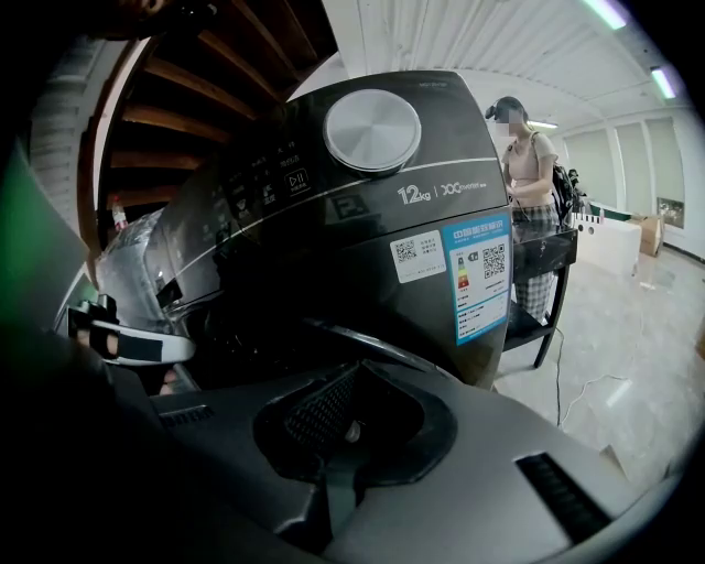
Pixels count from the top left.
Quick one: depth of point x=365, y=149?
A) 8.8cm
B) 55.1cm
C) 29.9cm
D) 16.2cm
A) 8.8cm
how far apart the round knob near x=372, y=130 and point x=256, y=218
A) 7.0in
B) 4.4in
B) 4.4in
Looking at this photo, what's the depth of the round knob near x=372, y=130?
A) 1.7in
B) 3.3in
B) 3.3in
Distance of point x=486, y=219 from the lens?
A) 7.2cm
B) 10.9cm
B) 10.9cm
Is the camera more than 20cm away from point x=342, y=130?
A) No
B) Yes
A) No
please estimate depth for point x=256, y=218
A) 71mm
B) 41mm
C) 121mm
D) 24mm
C) 121mm
